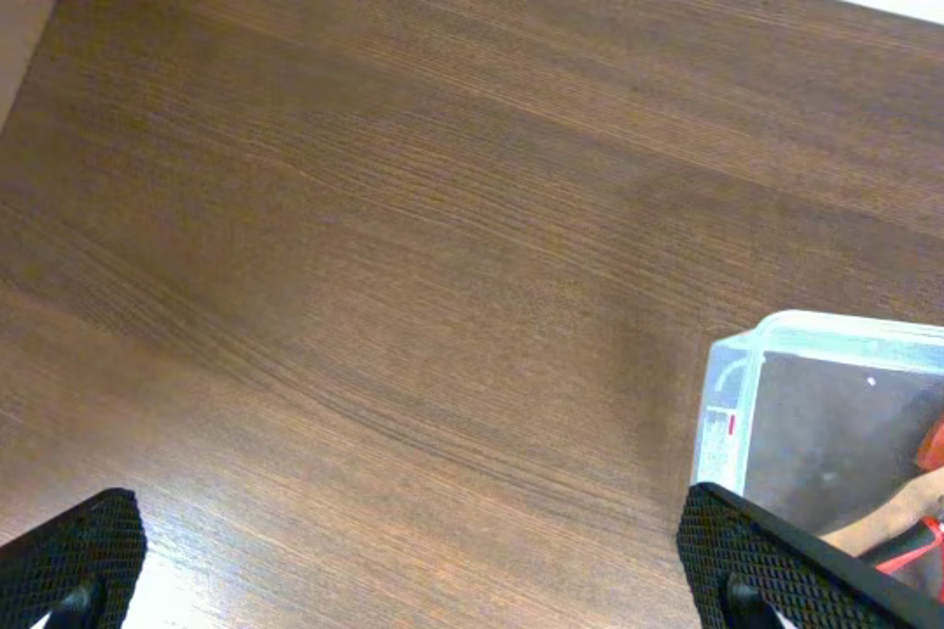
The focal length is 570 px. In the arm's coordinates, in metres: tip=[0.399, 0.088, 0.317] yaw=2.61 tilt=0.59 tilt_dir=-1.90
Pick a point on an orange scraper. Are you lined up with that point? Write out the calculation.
Orange scraper: at (941, 448)
Going straight down, the gripper lands at: (473, 415)
Error right in the image ≈ 0.299 m
Error up in the image ≈ -0.016 m
Image right, in the arm's axes = (cos(yaw), sin(yaw)) = (cos(2.61), sin(2.61)) = (-0.862, 0.507)
Image up, in the arm's axes = (-sin(yaw), cos(yaw)) = (-0.507, -0.862)
Move = error right * image right + error up * image up = 0.299 * (-0.862, 0.507) + (-0.016) * (-0.507, -0.862) = (-0.250, 0.165) m
Goal = tip + move = (0.399, 0.088) + (-0.250, 0.165) = (0.149, 0.253) m
Length of the move = sqrt((-0.250)^2 + 0.165^2) = 0.300 m
Lined up (within 0.02 m)? 0.300 >= 0.02, so no
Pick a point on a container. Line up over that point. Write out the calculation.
Container: at (831, 390)
Going straight down, the gripper lands at: (473, 415)
Error right in the image ≈ 0.246 m
Error up in the image ≈ 0.020 m
Image right, in the arm's axes = (cos(yaw), sin(yaw)) = (cos(2.61), sin(2.61)) = (-0.862, 0.507)
Image up, in the arm's axes = (-sin(yaw), cos(yaw)) = (-0.507, -0.862)
Move = error right * image right + error up * image up = 0.246 * (-0.862, 0.507) + 0.020 * (-0.507, -0.862) = (-0.222, 0.107) m
Goal = tip + move = (0.399, 0.088) + (-0.222, 0.107) = (0.177, 0.195) m
Length of the move = sqrt((-0.222)^2 + 0.107^2) = 0.246 m
Lined up before moving (within 0.02 m)? 0.246 >= 0.02, so no
